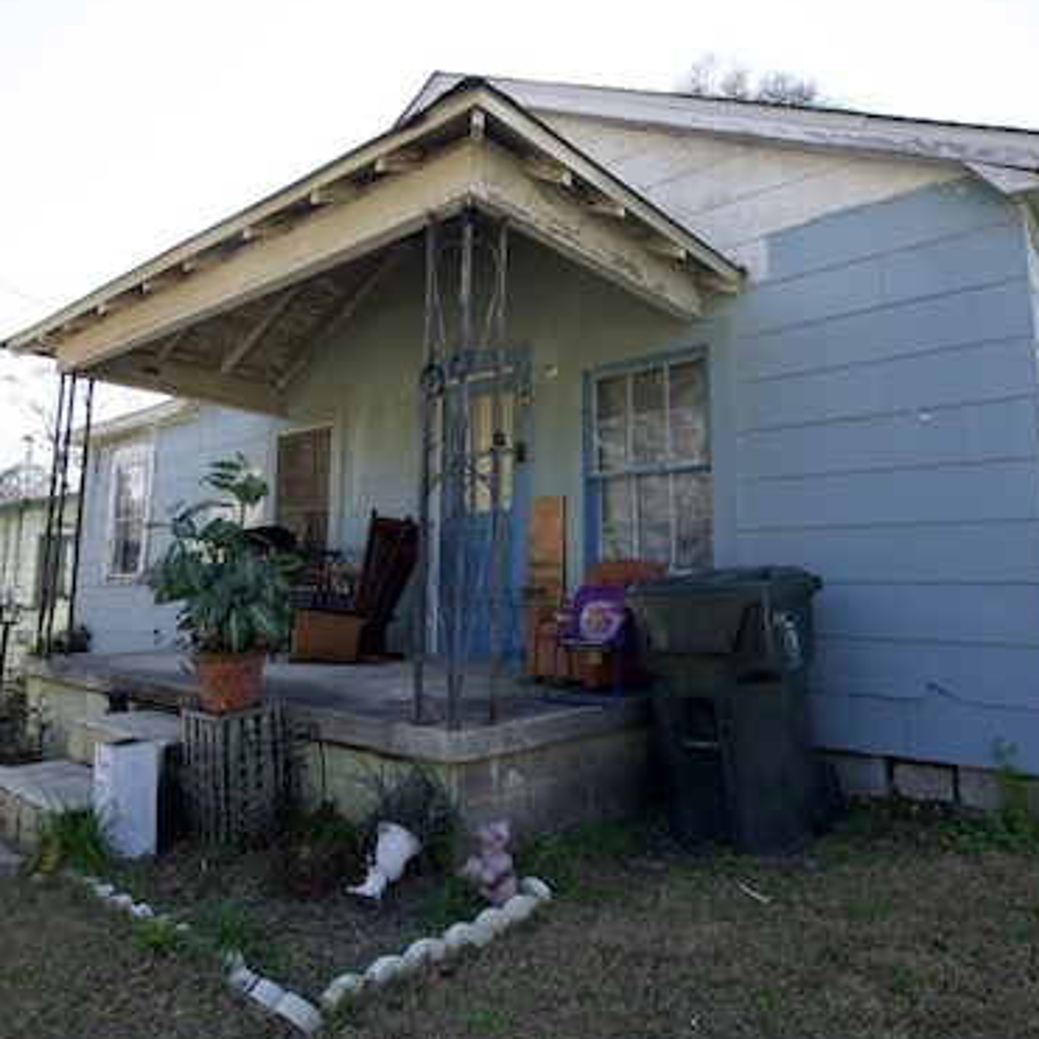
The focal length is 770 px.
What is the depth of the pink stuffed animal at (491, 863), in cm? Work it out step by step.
Opposite edges: (494, 821), (494, 906)
Actual size ≈ 30.5 cm
Apparent size = 906 - 821 = 85 px
Distance = focal length × actual size / apparent size = 770 × 30.5 / 85 = 276.3 cm
